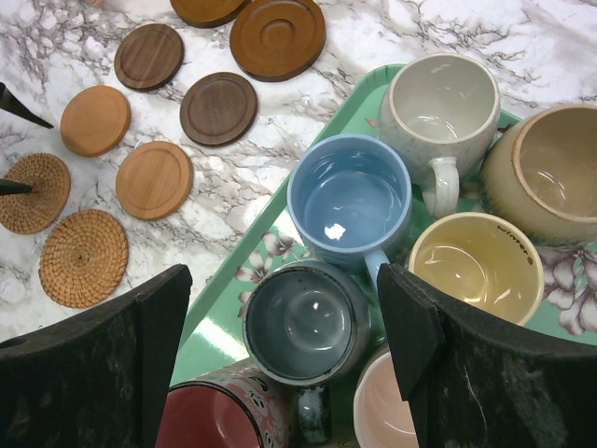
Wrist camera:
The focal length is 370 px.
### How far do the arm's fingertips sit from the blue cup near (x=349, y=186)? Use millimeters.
215 millimeters

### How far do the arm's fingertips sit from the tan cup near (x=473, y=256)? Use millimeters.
222 millimeters

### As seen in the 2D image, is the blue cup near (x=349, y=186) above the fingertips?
yes

